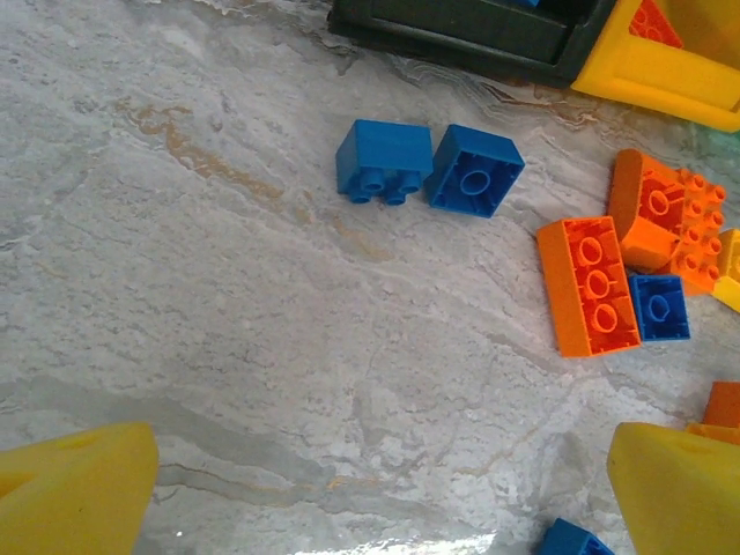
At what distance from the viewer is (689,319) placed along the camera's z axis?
0.838ft

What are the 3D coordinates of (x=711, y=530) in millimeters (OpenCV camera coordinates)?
(49, 37, 66)

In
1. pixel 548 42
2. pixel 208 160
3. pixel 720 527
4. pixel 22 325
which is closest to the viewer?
pixel 720 527

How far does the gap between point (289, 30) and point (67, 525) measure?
20.3 cm

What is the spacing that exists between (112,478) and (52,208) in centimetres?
12.3

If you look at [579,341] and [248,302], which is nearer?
[248,302]

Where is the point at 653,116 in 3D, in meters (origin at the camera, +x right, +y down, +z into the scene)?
(0.171, -0.100, 0.276)

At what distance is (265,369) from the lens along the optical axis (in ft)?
0.577

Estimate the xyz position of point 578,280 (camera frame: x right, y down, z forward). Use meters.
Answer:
(0.096, 0.001, 0.213)

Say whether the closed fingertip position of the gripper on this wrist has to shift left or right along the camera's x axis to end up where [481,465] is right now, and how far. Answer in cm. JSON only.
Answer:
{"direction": "right", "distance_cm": 4.5}

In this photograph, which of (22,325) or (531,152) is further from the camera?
(531,152)

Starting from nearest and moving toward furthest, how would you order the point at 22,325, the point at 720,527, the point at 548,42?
the point at 720,527, the point at 22,325, the point at 548,42

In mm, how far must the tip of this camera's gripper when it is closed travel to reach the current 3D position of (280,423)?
92

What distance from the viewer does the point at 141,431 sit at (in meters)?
0.089

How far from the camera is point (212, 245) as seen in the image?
0.178m

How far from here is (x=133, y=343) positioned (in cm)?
16.3

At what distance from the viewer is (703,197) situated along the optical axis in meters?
0.249

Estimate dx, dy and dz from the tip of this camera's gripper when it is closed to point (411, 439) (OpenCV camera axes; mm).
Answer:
(14, 33, 97)

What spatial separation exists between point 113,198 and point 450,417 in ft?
0.531

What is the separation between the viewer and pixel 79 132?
169mm

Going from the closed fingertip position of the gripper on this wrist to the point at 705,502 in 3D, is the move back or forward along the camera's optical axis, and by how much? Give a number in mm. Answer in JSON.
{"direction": "back", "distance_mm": 26}

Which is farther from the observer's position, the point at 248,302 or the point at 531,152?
the point at 531,152

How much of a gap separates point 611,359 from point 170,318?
0.209 m

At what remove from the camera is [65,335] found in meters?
0.156

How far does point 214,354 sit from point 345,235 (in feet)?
0.236

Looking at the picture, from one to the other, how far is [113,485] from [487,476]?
0.160m

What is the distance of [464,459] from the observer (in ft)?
0.643
